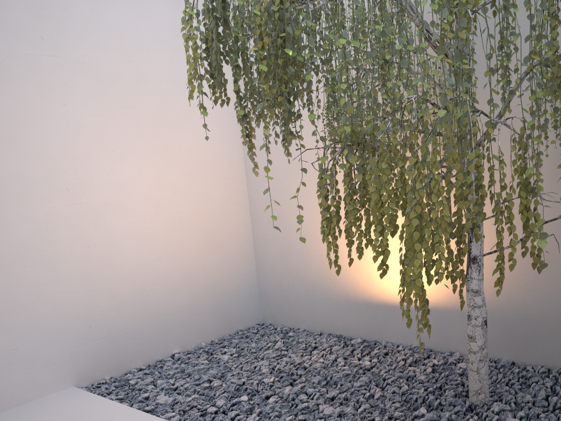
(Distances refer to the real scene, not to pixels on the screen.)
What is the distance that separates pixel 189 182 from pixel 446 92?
307 cm

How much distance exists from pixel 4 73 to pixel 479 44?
8.73ft

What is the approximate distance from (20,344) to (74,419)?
25.1 inches

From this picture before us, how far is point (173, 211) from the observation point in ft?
13.6

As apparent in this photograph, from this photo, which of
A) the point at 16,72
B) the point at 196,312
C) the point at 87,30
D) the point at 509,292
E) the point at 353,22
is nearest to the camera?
the point at 353,22

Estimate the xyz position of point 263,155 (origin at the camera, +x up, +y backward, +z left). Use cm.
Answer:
(43, -437, 13)

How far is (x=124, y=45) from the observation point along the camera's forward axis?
3944 millimetres

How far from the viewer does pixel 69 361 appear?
3658 millimetres

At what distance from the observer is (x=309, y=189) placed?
13.2 ft

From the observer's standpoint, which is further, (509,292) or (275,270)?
(275,270)

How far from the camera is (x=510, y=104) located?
2.79 m

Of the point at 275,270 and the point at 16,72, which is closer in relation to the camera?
the point at 16,72

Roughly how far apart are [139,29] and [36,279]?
1.75 m

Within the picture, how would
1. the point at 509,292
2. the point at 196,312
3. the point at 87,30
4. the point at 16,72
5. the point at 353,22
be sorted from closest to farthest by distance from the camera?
1. the point at 353,22
2. the point at 509,292
3. the point at 16,72
4. the point at 87,30
5. the point at 196,312

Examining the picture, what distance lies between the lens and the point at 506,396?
2473mm

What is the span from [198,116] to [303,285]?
150cm

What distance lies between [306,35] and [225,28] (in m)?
0.28

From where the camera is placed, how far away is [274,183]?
4.32 metres

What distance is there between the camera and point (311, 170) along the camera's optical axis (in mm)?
4003

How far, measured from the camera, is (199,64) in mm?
2074

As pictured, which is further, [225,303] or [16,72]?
[225,303]

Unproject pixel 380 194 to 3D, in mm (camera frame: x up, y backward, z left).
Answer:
(50, -1554, -289)

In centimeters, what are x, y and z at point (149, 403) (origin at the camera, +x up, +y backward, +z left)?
(-111, -323, 71)
